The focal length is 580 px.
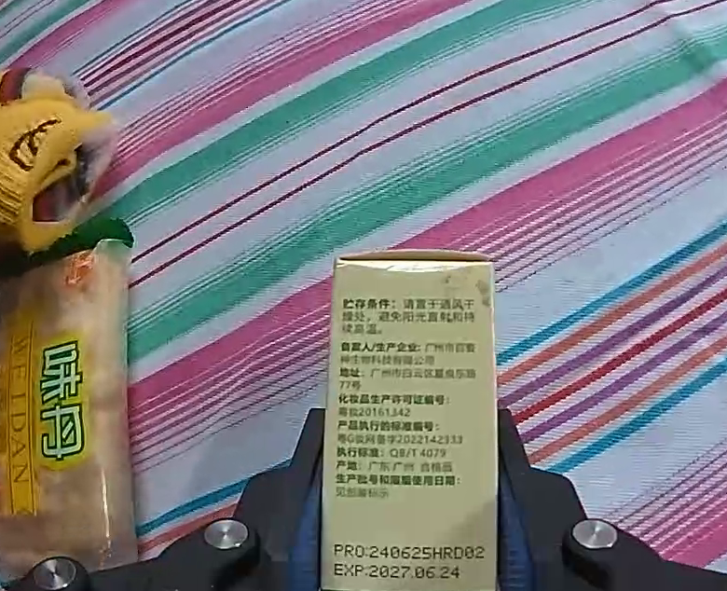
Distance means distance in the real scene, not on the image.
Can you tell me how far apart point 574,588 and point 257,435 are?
9.3 centimetres

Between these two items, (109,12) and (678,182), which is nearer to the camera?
(678,182)

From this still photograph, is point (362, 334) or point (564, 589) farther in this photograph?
point (362, 334)

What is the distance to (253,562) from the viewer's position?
0.076 meters

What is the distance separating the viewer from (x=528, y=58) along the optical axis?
160mm

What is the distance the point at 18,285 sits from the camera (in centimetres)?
15.7

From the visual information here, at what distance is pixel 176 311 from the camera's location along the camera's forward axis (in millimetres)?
159

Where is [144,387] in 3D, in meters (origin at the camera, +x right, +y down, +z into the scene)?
(-0.063, 0.026, 0.154)

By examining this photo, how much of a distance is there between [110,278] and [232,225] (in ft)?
0.129

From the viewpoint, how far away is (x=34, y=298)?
0.153 meters

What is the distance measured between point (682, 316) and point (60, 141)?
179 millimetres

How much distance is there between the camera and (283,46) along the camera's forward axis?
0.183 m

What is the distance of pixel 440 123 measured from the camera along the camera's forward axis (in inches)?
6.28

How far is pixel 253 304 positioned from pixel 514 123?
89 mm

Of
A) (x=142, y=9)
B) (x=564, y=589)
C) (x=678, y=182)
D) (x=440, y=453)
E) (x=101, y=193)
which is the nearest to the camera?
(x=564, y=589)

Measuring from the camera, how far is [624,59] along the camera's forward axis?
0.153 m

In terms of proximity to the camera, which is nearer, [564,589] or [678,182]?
[564,589]

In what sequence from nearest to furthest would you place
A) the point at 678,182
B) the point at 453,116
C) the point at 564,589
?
the point at 564,589 → the point at 678,182 → the point at 453,116

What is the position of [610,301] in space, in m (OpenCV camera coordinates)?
(0.061, 0.002, 0.133)

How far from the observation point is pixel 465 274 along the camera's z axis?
4.17 inches

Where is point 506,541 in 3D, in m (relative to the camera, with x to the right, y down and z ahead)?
(0.023, 0.041, 0.086)

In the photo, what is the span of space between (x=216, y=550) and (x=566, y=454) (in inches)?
3.30

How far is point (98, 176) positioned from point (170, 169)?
0.028 m
